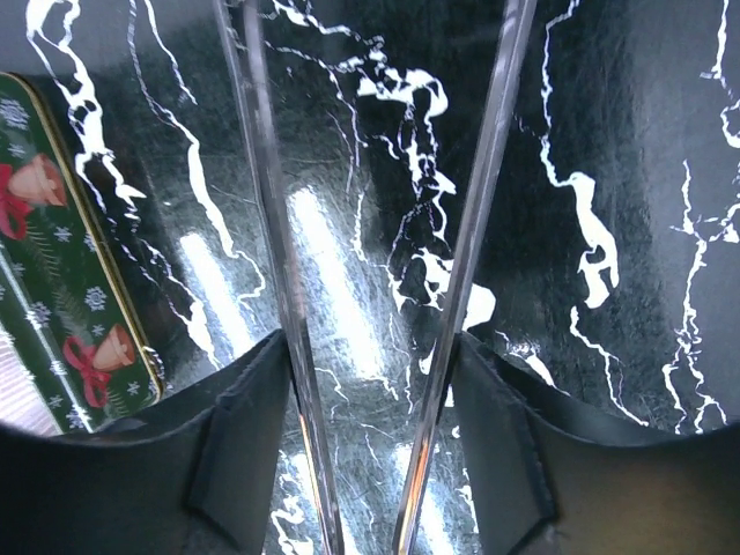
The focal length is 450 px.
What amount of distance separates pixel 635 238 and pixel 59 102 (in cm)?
23.2

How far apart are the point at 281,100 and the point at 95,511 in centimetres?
14.8

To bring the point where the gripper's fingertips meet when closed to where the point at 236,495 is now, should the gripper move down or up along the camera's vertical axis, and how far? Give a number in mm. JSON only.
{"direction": "down", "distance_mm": 23}

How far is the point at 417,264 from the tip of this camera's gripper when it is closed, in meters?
0.046

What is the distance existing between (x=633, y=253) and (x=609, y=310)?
0.024 m

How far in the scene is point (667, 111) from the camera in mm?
141

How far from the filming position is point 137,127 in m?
0.183

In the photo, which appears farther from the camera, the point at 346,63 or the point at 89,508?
the point at 346,63

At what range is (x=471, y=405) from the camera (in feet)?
0.385

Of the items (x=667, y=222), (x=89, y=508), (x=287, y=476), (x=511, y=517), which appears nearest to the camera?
(x=89, y=508)

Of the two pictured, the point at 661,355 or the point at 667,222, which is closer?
the point at 667,222

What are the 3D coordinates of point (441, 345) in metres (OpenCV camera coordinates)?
(0.028, 0.027, 0.194)

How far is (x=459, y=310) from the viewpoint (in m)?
0.185

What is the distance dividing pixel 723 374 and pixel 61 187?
28.1 centimetres

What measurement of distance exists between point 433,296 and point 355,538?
16.5 cm

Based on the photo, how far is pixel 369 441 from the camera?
226mm

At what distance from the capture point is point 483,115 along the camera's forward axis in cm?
15.3

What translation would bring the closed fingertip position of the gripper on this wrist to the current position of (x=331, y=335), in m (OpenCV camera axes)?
(-0.018, 0.005, 0.055)

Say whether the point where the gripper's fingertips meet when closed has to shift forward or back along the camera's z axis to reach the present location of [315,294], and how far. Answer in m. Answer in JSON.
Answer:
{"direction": "forward", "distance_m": 0.048}

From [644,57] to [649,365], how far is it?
0.113m

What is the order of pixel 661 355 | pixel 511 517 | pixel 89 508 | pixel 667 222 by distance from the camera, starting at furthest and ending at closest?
pixel 661 355, pixel 667 222, pixel 511 517, pixel 89 508

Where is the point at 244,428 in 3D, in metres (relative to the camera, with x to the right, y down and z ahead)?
(-0.027, 0.031, 0.095)

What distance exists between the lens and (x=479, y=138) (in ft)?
0.514

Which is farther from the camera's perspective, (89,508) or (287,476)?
(287,476)

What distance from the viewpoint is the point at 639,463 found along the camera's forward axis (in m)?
0.045

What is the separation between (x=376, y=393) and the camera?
213mm

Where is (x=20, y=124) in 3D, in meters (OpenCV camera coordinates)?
(-0.141, -0.063, 0.178)
